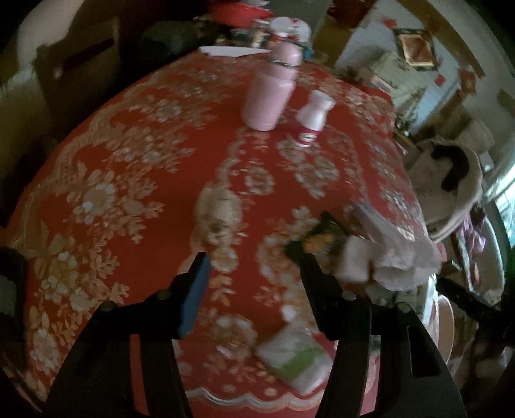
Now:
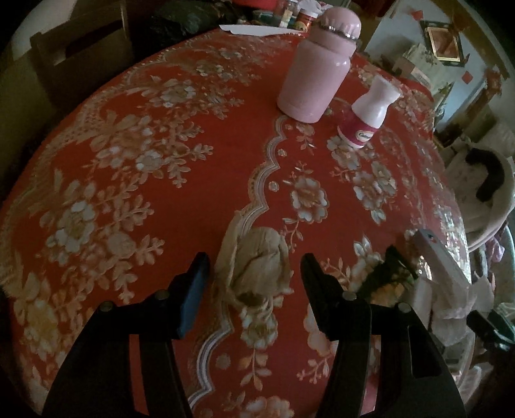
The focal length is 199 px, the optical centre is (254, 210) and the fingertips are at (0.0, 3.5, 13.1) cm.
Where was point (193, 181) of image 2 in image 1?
[182, 169]
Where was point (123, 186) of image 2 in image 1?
[135, 173]
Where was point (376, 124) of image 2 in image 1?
[317, 128]
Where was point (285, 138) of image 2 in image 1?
[244, 142]
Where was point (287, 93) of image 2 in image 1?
[247, 110]
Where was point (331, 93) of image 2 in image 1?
[278, 108]
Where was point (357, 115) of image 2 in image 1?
[300, 122]
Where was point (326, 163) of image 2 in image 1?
[275, 158]
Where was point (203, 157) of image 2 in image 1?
[188, 155]
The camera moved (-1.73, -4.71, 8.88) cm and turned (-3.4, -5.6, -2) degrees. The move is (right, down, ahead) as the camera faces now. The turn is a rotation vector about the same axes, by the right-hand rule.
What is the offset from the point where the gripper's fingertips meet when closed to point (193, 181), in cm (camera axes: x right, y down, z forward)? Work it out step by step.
Match in image 1: (182, 169)
Lens distortion: too large to triangulate
Depth by eye ≈ 16.5 cm
Right of the camera ≈ -5.3 cm
Down from the camera ≈ -2.5 cm
Offset = (right, down, depth) - fingertips = (-5.3, -2.5, 16.5) - (0.0, 3.5, 13.1) = (-5.3, -6.0, 3.4) cm
Is that point where the fingertips would close? no
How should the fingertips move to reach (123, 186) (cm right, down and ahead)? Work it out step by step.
Match in image 1: (135, 173)
Lens distortion: too large to triangulate
Depth by eye ≈ 14.6 cm
Right of the camera ≈ -11.5 cm
Down from the camera ≈ -2.1 cm
Offset = (right, down, depth) - fingertips = (-11.5, -2.1, 14.6) - (0.0, 3.5, 13.1) = (-11.5, -5.6, 1.5) cm
Is that point where the fingertips would close? no
